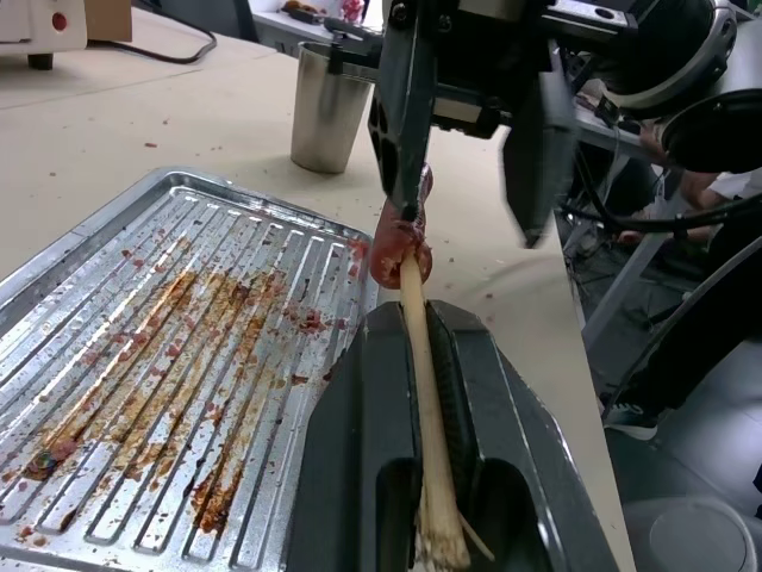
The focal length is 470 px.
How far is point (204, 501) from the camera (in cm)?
13.8
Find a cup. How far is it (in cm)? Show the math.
Pixel: (331, 105)
Endpoints: (294, 105), (362, 112)
Span in pixels = √((362 - 294)² + (112 - 105)²) = 68 px
Physical span ≈ 5.4 cm
Distance = focal length · physical span / span in pixels = 470 · 5.4 / 68 = 37.3 cm
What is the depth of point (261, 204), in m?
0.293
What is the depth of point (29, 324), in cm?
17.3
